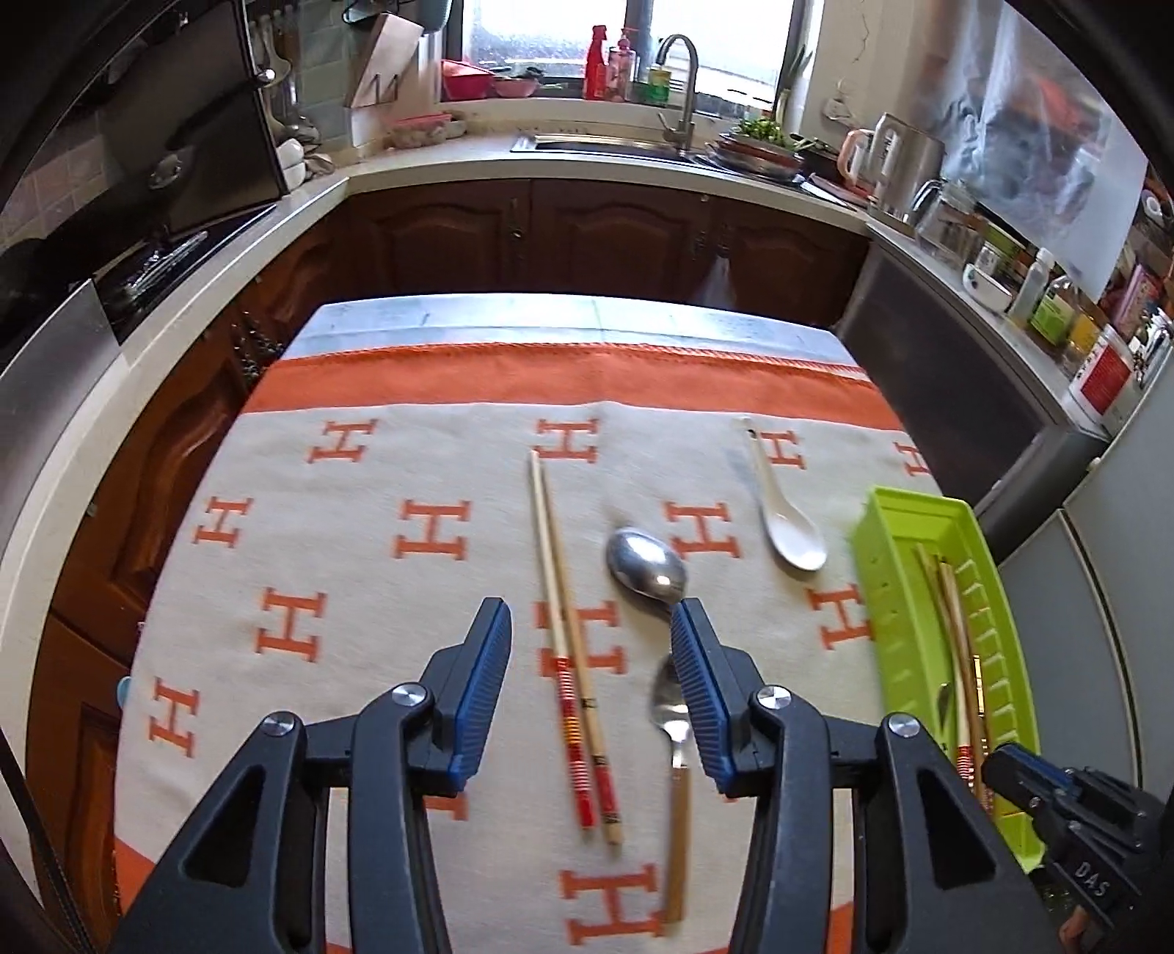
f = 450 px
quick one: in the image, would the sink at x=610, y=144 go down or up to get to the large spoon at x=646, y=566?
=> down
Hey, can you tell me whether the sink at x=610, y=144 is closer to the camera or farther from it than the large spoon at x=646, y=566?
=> farther
